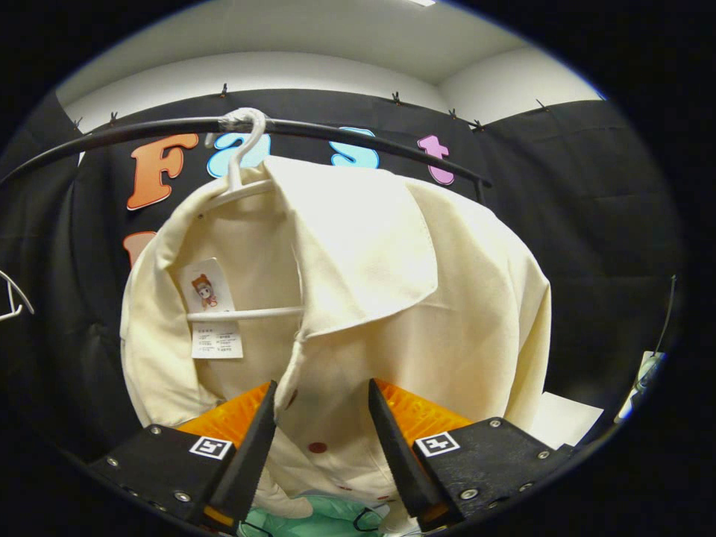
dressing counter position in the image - Not visible.
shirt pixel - (393, 298)
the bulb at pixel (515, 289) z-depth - No bulb visible.
